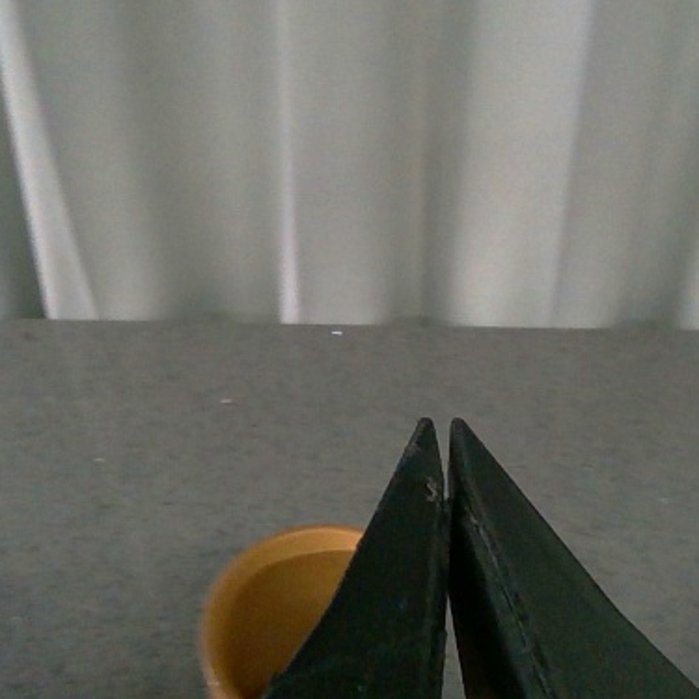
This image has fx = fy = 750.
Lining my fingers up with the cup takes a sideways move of 1.7 inches left.
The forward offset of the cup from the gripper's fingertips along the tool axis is 4.3 inches.
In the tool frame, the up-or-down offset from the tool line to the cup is 7.2 inches down.
